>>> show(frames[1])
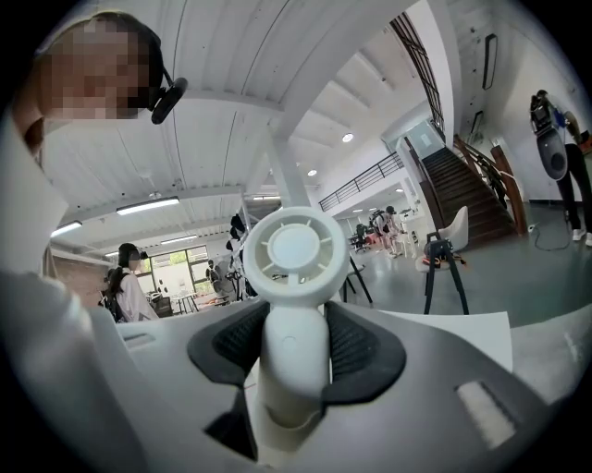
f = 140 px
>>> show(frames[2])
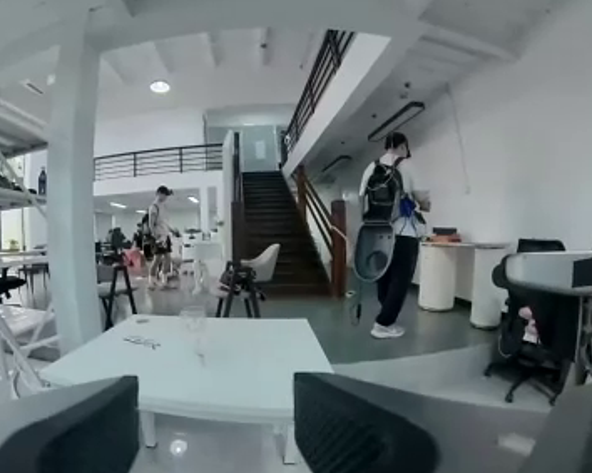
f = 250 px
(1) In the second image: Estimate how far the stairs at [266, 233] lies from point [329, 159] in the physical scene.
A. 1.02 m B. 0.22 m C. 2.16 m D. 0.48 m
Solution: C
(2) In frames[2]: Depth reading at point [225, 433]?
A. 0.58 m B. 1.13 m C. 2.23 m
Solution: B
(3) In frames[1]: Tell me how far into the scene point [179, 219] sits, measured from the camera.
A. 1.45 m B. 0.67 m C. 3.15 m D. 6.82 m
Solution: C
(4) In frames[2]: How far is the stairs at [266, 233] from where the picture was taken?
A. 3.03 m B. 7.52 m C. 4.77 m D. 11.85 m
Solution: C
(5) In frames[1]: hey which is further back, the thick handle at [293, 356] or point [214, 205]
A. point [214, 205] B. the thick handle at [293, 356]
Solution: A
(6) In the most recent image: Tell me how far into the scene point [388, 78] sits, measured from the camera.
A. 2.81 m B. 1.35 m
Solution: A
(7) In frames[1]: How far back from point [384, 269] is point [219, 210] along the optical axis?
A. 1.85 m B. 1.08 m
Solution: B
